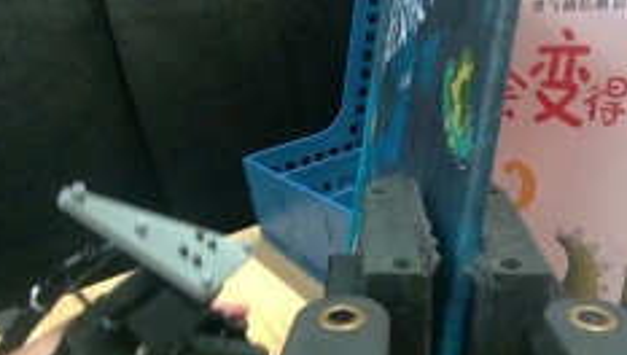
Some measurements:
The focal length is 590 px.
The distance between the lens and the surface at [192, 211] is 138 centimetres.
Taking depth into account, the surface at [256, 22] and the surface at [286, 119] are 24 centimetres apart.
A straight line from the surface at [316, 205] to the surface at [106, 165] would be 92 centimetres long.
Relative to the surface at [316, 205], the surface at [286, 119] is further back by 99 centimetres.
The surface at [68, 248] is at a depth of 125 centimetres.
